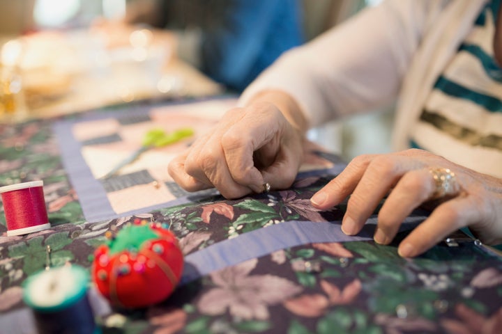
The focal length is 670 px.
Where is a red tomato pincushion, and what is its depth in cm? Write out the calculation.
Location: (138, 266)
Edge pixels: (97, 288), (178, 243)
Size in the image = √((178 − 97)² + (288 − 243)²) = 93 px
True size ≈ 5.7 cm
Depth = focal length × true size / size in the image = 670 × 5.7 / 93 = 41.1 cm
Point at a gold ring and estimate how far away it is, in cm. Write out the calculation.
Location: (444, 183)
Edge pixels: (436, 168), (449, 196)
Size in the image = √((449 − 436)² + (196 − 168)²) = 31 px
True size ≈ 2.2 cm
Depth = focal length × true size / size in the image = 670 × 2.2 / 31 = 47.5 cm
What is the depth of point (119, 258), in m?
0.417
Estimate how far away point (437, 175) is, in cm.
46.6
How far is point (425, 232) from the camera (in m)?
0.458
